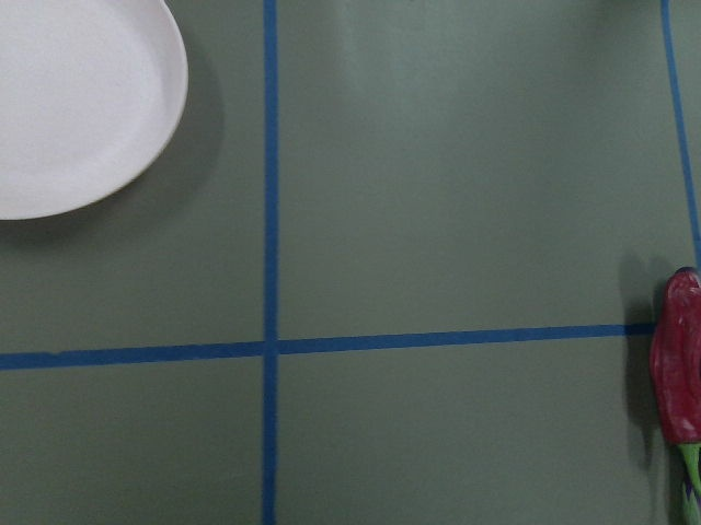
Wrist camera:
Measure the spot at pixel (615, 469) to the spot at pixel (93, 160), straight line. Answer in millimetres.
Roughly 455 mm
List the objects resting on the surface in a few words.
a plate and a red pepper
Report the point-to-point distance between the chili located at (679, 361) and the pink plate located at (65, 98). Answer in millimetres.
Roughly 484 mm
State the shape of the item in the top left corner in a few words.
round, partly cut off
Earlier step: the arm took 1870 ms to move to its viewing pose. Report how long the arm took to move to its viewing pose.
The arm took 1870 ms to move to its viewing pose.
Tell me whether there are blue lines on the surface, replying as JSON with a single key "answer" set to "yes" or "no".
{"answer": "yes"}
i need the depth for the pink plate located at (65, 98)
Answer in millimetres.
Roughly 330 mm
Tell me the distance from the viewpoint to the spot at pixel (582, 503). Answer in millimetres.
Roughly 399 mm
